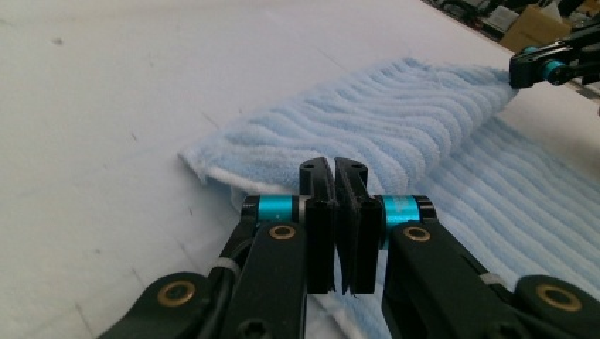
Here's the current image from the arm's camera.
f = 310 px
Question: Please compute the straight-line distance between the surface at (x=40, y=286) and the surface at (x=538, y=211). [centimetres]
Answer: roughly 28.2 centimeters

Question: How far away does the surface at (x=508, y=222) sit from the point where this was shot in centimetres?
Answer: roughly 20.0 centimeters

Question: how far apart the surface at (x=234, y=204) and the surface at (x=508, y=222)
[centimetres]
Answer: roughly 17.8 centimeters

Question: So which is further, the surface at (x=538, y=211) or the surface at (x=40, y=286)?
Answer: the surface at (x=538, y=211)

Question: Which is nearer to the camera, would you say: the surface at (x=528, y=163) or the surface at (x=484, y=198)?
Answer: the surface at (x=484, y=198)

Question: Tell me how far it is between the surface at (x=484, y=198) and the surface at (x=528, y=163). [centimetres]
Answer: roughly 7.9 centimeters

